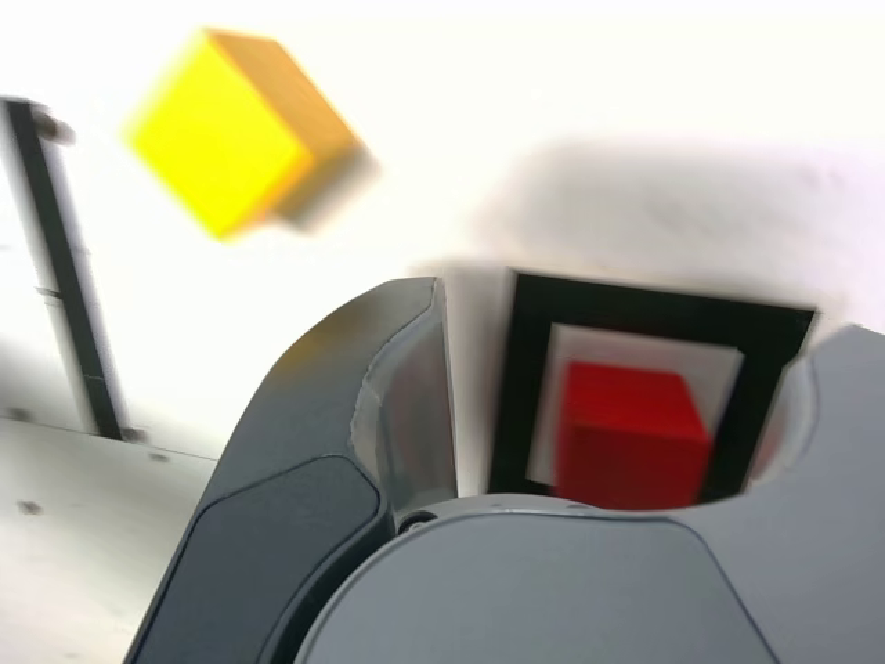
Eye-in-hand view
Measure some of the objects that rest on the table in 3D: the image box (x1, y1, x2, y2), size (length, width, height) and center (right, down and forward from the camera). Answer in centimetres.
yellow cube: [130, 30, 358, 237]; [4.1, 4.0, 4.2]; [-5.4, -5.7, 15.9] cm

